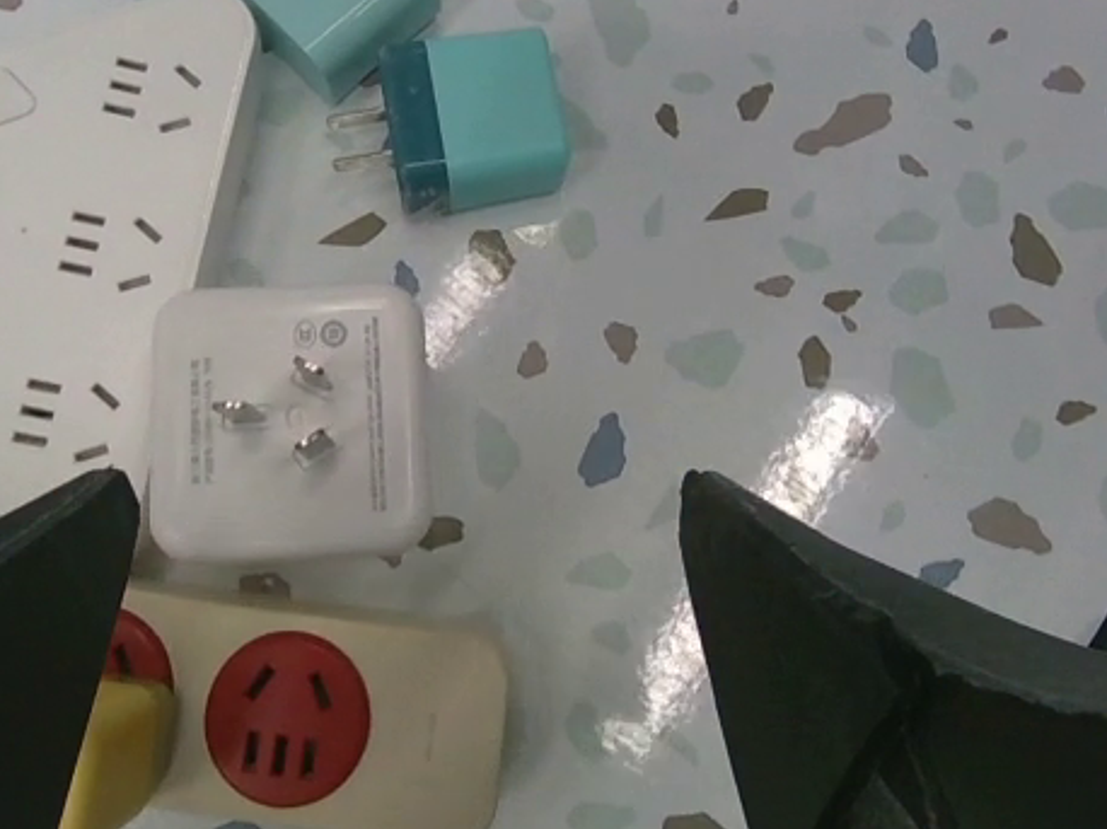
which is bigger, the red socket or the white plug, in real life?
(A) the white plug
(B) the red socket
(A)
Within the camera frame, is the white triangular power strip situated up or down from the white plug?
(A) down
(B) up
(B)
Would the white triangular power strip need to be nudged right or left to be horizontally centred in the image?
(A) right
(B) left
(A)
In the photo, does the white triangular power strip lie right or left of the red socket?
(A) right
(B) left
(B)
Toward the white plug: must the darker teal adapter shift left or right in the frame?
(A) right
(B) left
(B)
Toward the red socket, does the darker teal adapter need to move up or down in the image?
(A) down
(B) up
(A)
